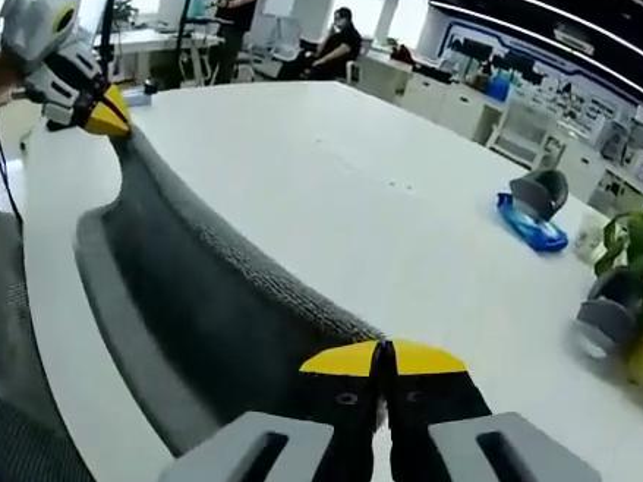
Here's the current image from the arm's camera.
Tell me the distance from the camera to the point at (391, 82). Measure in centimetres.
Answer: 284 cm
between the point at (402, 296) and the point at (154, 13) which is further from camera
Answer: the point at (154, 13)
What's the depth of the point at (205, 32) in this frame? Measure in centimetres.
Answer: 190 cm
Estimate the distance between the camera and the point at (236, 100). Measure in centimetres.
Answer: 77 cm
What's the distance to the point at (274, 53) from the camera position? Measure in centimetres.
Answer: 285 cm
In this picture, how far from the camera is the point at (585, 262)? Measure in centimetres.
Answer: 45 cm
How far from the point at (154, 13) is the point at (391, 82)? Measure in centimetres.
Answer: 342 cm
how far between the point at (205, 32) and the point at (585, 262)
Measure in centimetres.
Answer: 263 cm
